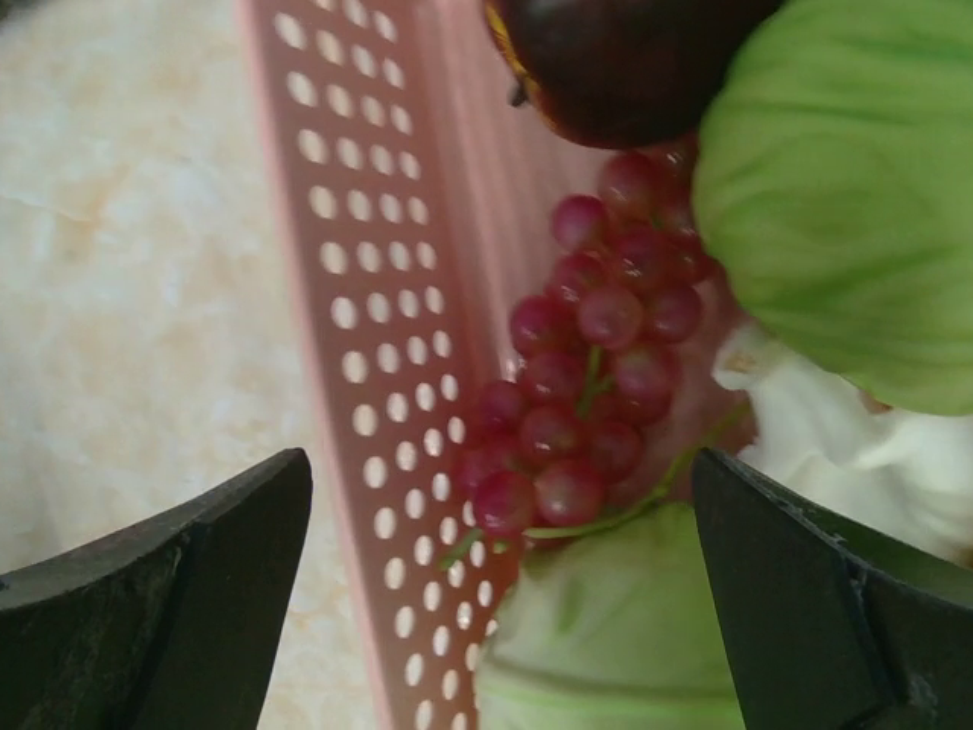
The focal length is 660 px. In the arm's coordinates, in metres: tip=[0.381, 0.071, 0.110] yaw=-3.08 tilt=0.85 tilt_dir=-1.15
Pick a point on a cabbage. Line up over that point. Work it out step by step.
Cabbage: at (928, 186)
Going straight down, the gripper lands at: (557, 431)
Offset right in the image ≈ 0.080 m
Offset up in the image ≈ 0.054 m
Image right, in the arm's axes = (cos(yaw), sin(yaw)) = (cos(-3.08), sin(-3.08)) = (-0.998, -0.062)
Image up, in the arm's axes = (-sin(yaw), cos(yaw)) = (0.062, -0.998)
Move = offset right * image right + offset up * image up = 0.080 * (-0.998, -0.062) + 0.054 * (0.062, -0.998) = (-0.076, -0.059) m
Target = tip + move = (0.381, 0.071) + (-0.076, -0.059) = (0.305, 0.012) m
Distance to move = sqrt((-0.076)^2 + (-0.059)^2) = 0.096 m
Lined up before moving (within 0.02 m)? 0.096 >= 0.02, so no
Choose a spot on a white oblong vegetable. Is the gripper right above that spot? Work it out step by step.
White oblong vegetable: at (932, 478)
Going straight down, the gripper lands at: (557, 431)
Offset right in the image ≈ 0.094 m
Offset up in the image ≈ -0.007 m
Image right, in the arm's axes = (cos(yaw), sin(yaw)) = (cos(-3.08), sin(-3.08)) = (-0.998, -0.062)
Image up, in the arm's axes = (-sin(yaw), cos(yaw)) = (0.062, -0.998)
Move = offset right * image right + offset up * image up = 0.094 * (-0.998, -0.062) + (-0.007) * (0.062, -0.998) = (-0.094, 0.001) m
Target = tip + move = (0.381, 0.071) + (-0.094, 0.001) = (0.287, 0.072) m
Distance to move = sqrt((-0.094)^2 + 0.001^2) = 0.094 m
Lined up (within 0.02 m)? 0.094 >= 0.02, so no
